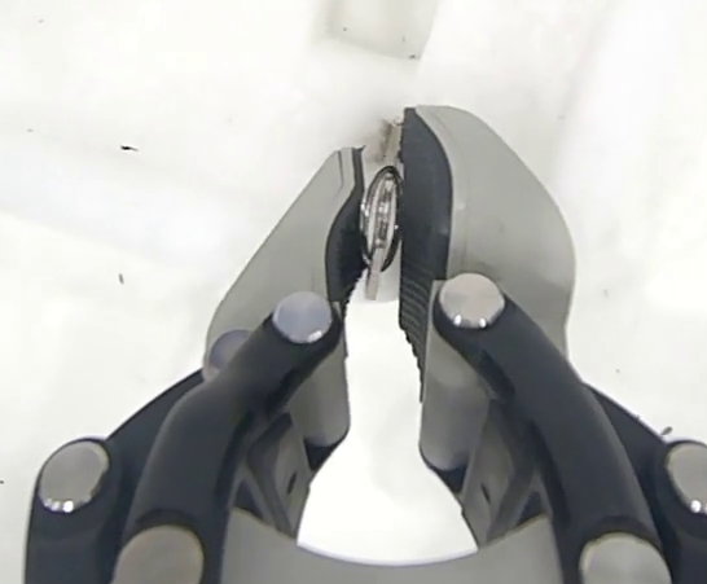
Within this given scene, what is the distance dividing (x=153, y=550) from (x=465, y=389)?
0.131 ft

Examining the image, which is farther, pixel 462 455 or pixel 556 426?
pixel 462 455

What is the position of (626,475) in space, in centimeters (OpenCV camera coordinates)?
(2.9, 2.0, 7.0)

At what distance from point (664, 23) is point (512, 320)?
83 millimetres

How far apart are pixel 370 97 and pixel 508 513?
9.0cm

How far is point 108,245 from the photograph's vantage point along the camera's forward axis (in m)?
0.200

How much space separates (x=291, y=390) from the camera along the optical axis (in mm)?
82

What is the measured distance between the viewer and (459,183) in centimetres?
9.7

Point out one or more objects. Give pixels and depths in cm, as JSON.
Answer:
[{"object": "key", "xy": [381, 220], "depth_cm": 11.4}]

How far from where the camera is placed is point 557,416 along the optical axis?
2.92 inches

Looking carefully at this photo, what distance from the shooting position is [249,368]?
0.274ft

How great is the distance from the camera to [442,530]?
234 mm

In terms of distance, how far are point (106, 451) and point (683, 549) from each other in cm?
6.6

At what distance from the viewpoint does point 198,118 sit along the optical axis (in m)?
0.148

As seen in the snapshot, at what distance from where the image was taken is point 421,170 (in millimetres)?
106

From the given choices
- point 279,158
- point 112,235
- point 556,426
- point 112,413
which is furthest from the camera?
point 112,413

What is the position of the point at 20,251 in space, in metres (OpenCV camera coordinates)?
(-0.108, -0.014, 0.209)

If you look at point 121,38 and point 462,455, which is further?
point 121,38
